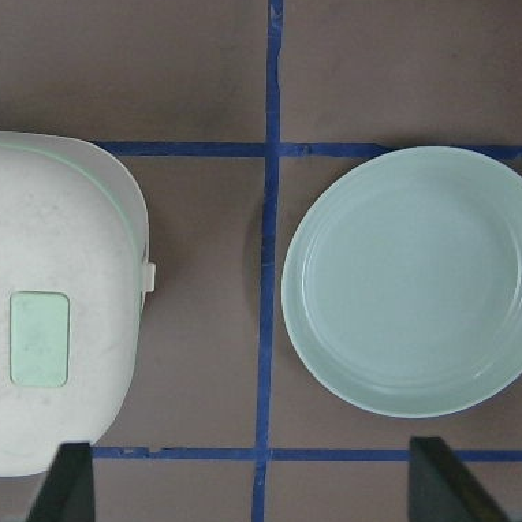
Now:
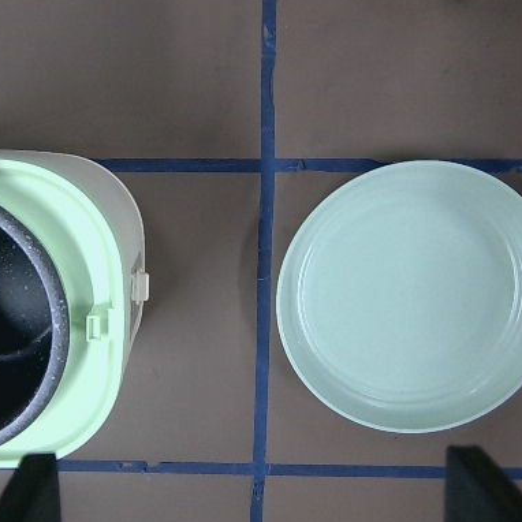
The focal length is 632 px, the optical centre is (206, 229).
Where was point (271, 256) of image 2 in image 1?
[275, 242]
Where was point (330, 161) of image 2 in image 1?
[336, 146]
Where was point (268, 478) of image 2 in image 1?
[270, 463]
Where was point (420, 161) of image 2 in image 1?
[427, 147]
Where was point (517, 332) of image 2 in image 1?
[519, 318]
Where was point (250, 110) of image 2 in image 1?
[256, 92]
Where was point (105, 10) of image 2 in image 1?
out of view
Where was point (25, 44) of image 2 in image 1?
[23, 22]
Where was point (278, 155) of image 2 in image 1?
[283, 139]
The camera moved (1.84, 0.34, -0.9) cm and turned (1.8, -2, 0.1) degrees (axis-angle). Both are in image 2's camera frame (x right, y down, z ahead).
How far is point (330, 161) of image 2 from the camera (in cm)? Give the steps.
Same point in image 1: (336, 146)
Lens distortion: small
With the camera's turn undone = (336, 146) rotated by (-1.8, 2, -0.1) degrees = (359, 165)
Parallax in x = 359 - 330 = 29 px
Pixels from centre = 359 - 206 = 153 px
Depth = (focal length * move right - pixels from centre * move ahead) / parallax = (632 * 1.84 - 153 * (-0.9)) / 29 = (1162.88 - (-137.7)) / 29 = 1300.58 / 29 = 44.8 cm
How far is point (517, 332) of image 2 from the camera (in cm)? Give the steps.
Same point in image 1: (519, 318)
Lens distortion: small
With the camera's turn undone = (519, 318) rotated by (-1.8, 2, -0.1) degrees = (549, 340)
Parallax in x = 549 - 517 = 32 px
Pixels from centre = 549 - 206 = 343 px
Depth = (focal length * move right - pixels from centre * move ahead) / parallax = (632 * 1.84 - 343 * (-0.9)) / 32 = (1162.88 - (-308.7)) / 32 = 1471.58 / 32 = 46.0 cm
